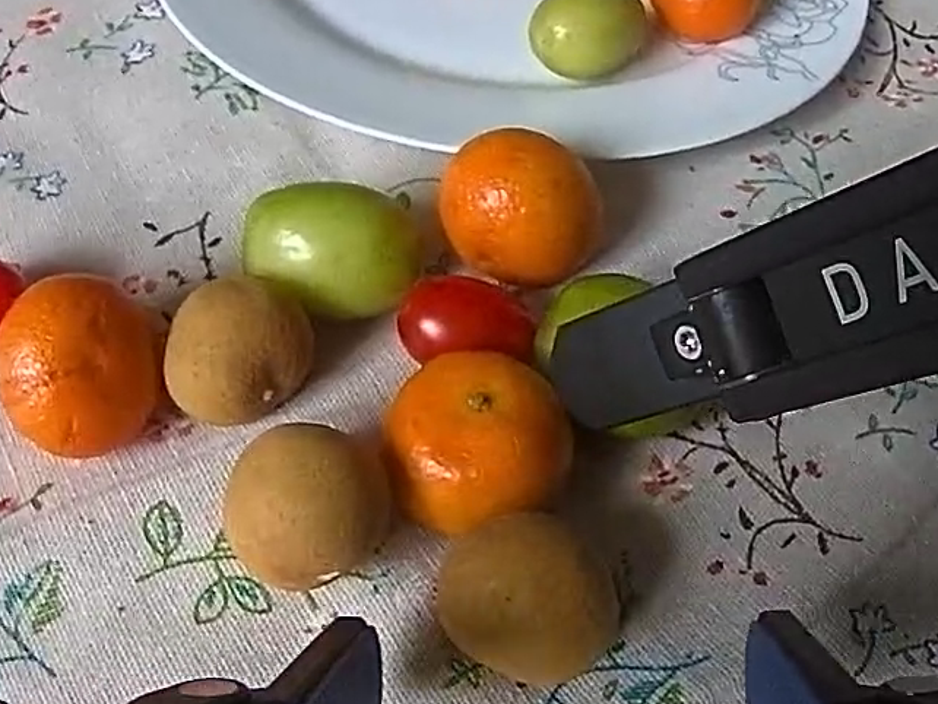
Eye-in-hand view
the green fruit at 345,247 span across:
0.035 m.
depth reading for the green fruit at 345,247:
0.201 m.
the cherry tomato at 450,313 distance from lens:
0.199 m.
